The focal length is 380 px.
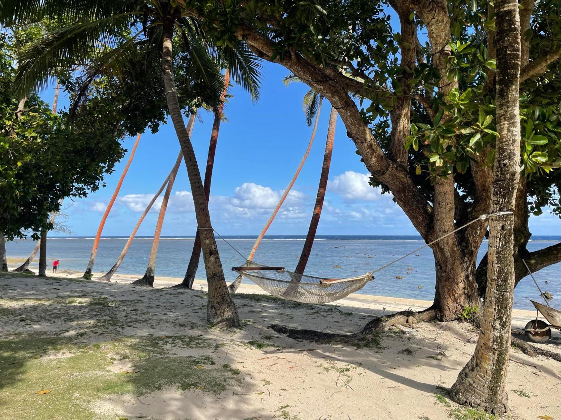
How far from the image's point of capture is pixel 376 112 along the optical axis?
11.9 feet

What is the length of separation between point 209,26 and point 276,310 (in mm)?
3905

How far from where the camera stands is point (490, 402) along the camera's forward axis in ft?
8.67

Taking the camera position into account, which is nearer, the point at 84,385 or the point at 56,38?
the point at 84,385

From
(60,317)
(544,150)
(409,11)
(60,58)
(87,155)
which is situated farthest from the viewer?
(87,155)

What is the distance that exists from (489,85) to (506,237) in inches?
68.6

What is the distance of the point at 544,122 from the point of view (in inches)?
105

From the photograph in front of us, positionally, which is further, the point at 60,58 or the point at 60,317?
the point at 60,58

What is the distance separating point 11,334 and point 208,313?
2082 mm

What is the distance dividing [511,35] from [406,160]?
67.4 inches

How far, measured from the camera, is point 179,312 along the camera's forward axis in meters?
5.19

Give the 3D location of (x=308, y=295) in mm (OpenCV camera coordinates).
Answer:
(294, 900, 3992)

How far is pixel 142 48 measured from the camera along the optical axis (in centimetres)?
655

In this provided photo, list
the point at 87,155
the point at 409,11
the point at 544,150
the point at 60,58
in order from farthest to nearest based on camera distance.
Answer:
the point at 87,155, the point at 60,58, the point at 409,11, the point at 544,150

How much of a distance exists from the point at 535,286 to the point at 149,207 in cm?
1639

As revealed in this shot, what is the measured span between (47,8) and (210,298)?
4402mm

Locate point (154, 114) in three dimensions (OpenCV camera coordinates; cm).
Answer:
(-238, -181, 718)

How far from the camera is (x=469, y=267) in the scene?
432cm

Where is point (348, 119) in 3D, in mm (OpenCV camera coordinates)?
(678, -899, 3777)

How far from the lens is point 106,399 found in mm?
2711

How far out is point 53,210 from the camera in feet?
21.4

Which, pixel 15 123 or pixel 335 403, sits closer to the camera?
pixel 335 403

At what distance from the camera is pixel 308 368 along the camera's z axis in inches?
134
